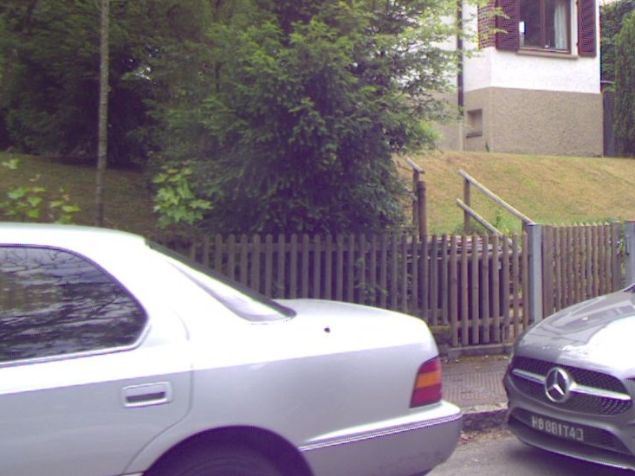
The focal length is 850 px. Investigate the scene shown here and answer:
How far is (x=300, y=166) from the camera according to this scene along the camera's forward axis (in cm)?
705

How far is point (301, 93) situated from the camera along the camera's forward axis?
6.56m

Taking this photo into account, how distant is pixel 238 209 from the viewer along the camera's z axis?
24.7 ft

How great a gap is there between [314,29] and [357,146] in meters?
1.01

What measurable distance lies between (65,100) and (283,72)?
724 centimetres

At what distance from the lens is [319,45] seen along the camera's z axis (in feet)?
21.3

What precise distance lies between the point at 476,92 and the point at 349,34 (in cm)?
1314

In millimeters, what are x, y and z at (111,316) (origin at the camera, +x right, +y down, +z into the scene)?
(-847, 310, 3678)

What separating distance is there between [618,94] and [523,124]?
2.29m

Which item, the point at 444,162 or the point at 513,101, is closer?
the point at 444,162

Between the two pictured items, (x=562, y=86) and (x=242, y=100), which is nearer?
(x=242, y=100)

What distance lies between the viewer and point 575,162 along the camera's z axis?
16517mm

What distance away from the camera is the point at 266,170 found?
706 cm

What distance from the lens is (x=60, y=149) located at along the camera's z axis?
13917 mm

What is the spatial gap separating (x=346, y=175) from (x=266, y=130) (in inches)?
31.6

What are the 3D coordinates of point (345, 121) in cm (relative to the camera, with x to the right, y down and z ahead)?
(23, -89, 673)

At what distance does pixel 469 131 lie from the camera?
65.6 feet

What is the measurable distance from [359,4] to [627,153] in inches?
457

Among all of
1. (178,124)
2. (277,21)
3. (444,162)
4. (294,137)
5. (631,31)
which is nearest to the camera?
(294,137)

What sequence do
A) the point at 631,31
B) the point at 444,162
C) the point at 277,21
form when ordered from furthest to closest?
the point at 631,31 → the point at 444,162 → the point at 277,21

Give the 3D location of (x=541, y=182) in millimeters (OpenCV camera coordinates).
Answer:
(4096, -979, 15223)

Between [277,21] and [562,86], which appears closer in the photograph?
[277,21]

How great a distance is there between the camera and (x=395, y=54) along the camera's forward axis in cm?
760
